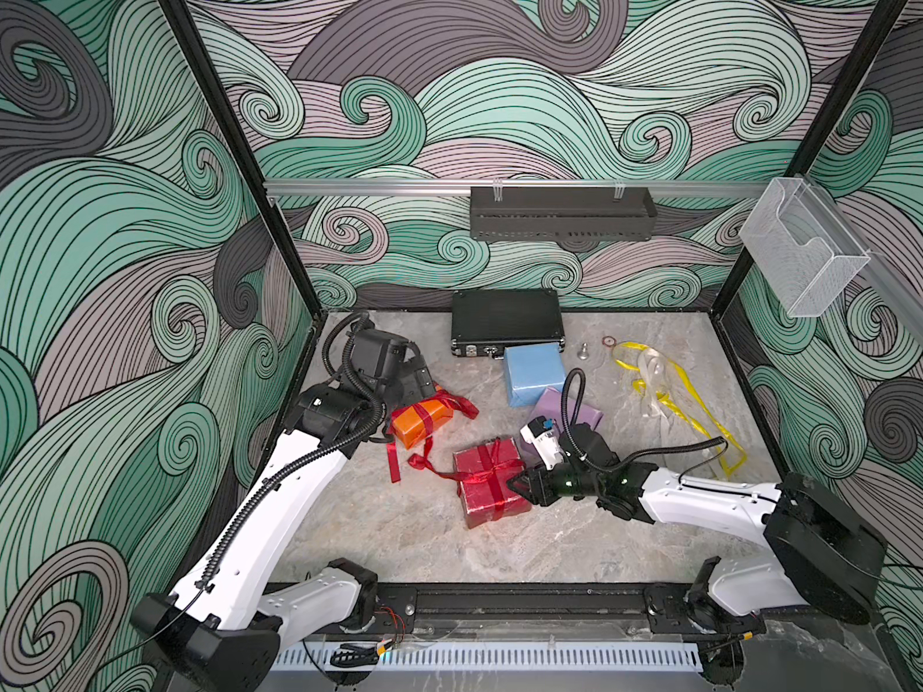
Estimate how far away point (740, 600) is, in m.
0.595
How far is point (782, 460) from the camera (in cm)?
99.2
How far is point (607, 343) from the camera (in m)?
1.161
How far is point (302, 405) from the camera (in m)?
0.476
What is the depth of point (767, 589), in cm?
53.8
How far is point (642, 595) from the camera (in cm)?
76.7
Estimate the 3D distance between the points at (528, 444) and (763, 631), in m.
0.509
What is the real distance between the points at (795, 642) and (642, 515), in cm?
40.4
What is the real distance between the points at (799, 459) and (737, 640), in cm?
43.7
